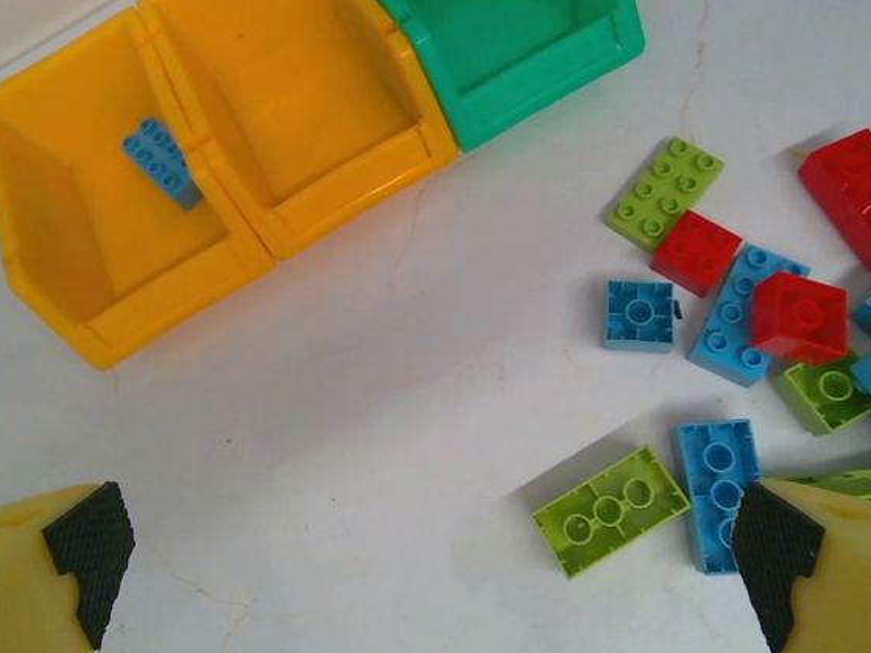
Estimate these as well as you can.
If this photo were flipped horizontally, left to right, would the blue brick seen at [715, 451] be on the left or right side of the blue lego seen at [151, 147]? left
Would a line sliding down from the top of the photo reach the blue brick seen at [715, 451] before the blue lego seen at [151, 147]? no
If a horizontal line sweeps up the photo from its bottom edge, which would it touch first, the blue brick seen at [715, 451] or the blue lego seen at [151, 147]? the blue brick
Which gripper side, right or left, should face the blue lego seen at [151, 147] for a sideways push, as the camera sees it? left
